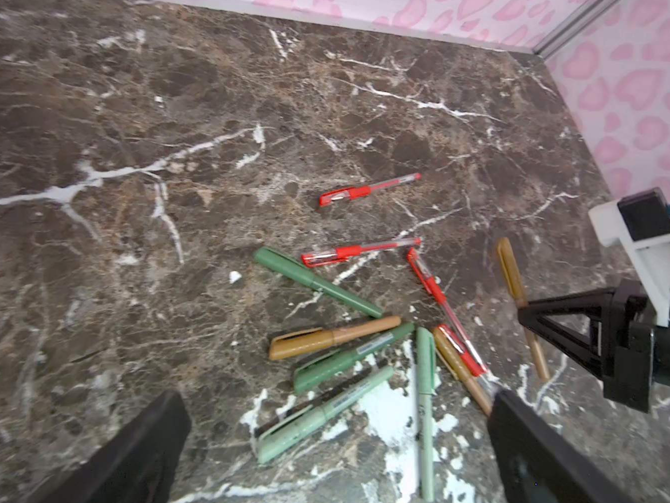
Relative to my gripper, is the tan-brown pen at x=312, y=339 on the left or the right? To center on the tan-brown pen at x=312, y=339, the arm must translate left.
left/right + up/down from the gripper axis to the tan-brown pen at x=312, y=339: The sideways and vertical offset from the gripper's axis to the tan-brown pen at x=312, y=339 is 16 mm left and 134 mm down.
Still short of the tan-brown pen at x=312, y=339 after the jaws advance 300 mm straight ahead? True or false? False
